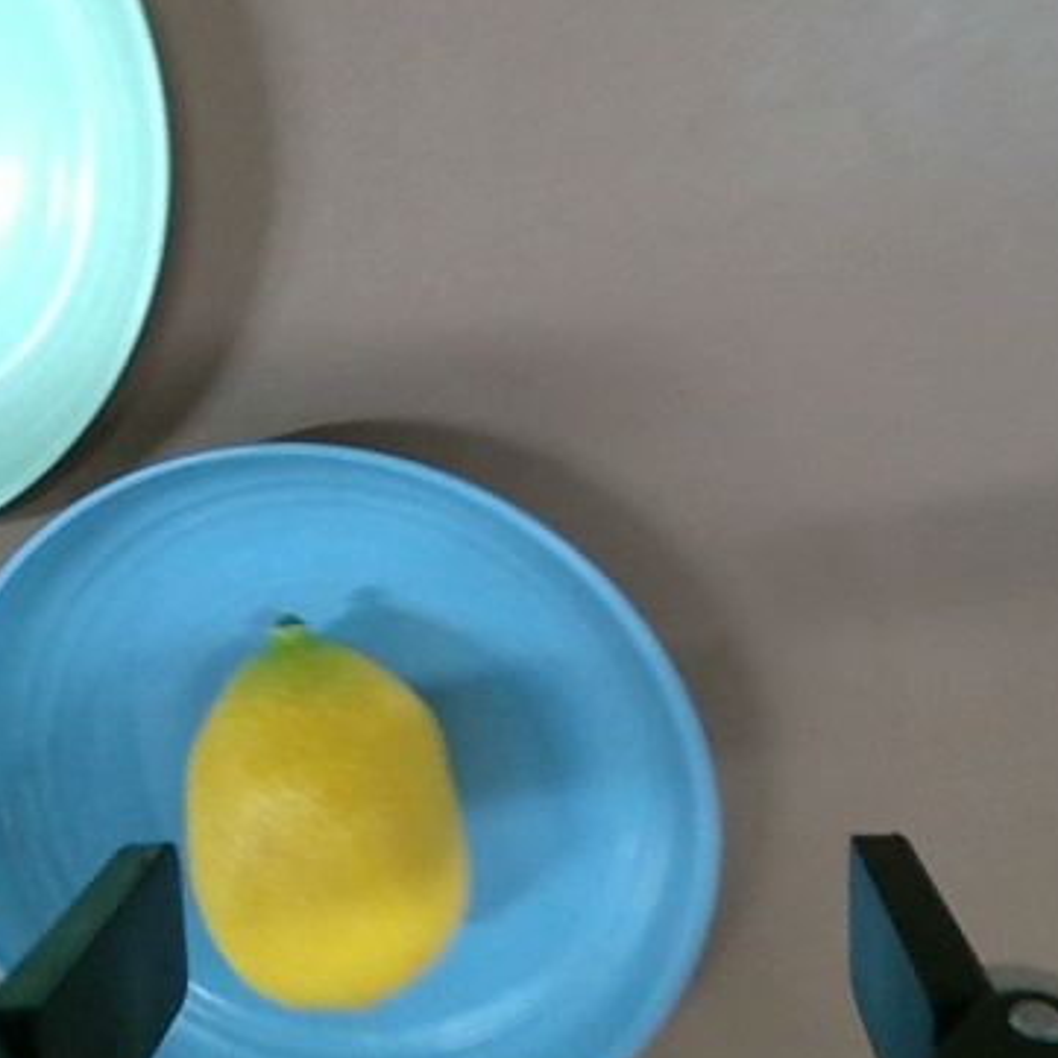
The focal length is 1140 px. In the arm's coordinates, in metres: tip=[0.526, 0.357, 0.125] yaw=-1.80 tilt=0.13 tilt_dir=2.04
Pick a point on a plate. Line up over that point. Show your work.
Plate: pixel (558, 704)
Spot straight below the gripper: (585, 610)
Offset right in the picture ≈ -0.007 m
Offset up in the picture ≈ -0.026 m
Picture right, in the arm's axes = (cos(yaw), sin(yaw)) = (cos(-1.80), sin(-1.80)) = (-0.227, -0.974)
Picture up, in the arm's axes = (-sin(yaw), cos(yaw)) = (0.974, -0.227)
Move = offset right * picture right + offset up * picture up = -0.007 * (-0.227, -0.974) + (-0.026) * (0.974, -0.227) = (-0.024, 0.013) m
New position = tip + move = (0.526, 0.357) + (-0.024, 0.013) = (0.502, 0.370) m
Length of the move = sqrt((-0.024)^2 + 0.013^2) = 0.027 m
Lined up already (within 0.02 m)? 0.027 >= 0.02, so no
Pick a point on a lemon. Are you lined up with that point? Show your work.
Lemon: pixel (323, 825)
Spot straight below the gripper: (585, 610)
Offset right in the picture ≈ -0.051 m
Offset up in the picture ≈ -0.033 m
Picture right, in the arm's axes = (cos(yaw), sin(yaw)) = (cos(-1.80), sin(-1.80)) = (-0.227, -0.974)
Picture up, in the arm's axes = (-sin(yaw), cos(yaw)) = (0.974, -0.227)
Move = offset right * picture right + offset up * picture up = -0.051 * (-0.227, -0.974) + (-0.033) * (0.974, -0.227) = (-0.021, 0.057) m
New position = tip + move = (0.526, 0.357) + (-0.021, 0.057) = (0.505, 0.414) m
Length of the move = sqrt((-0.021)^2 + 0.057^2) = 0.061 m
Lined up (within 0.02 m)? 0.061 >= 0.02, so no
